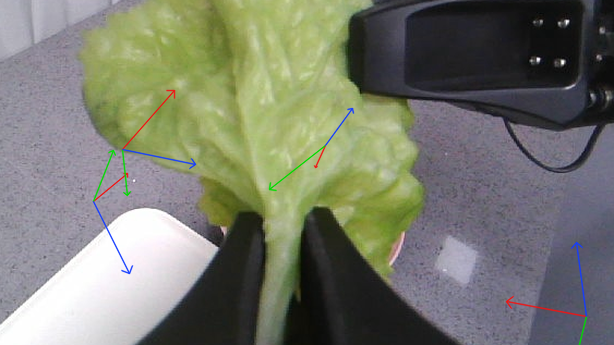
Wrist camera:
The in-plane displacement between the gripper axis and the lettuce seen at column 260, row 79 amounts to 0.00 m left and 0.03 m up.
